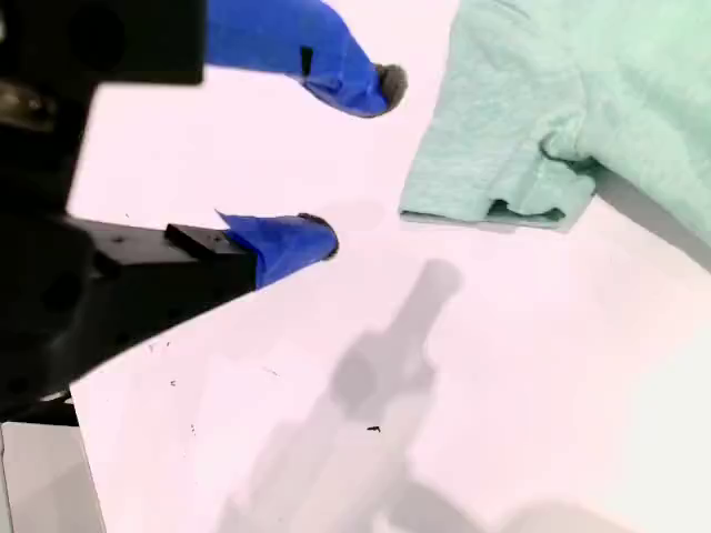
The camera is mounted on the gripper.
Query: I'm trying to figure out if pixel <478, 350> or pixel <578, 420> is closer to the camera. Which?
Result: pixel <578, 420>
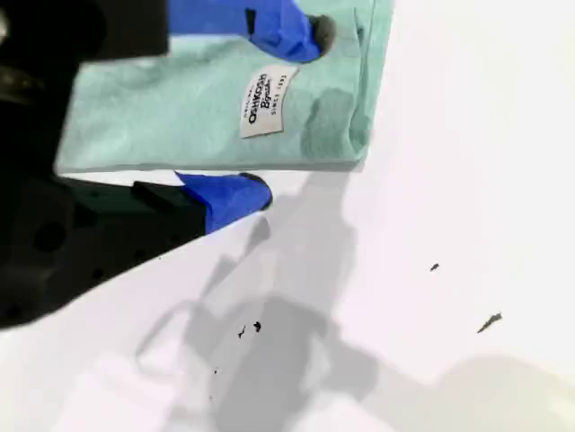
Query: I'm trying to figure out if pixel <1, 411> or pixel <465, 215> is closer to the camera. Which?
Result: pixel <465, 215>
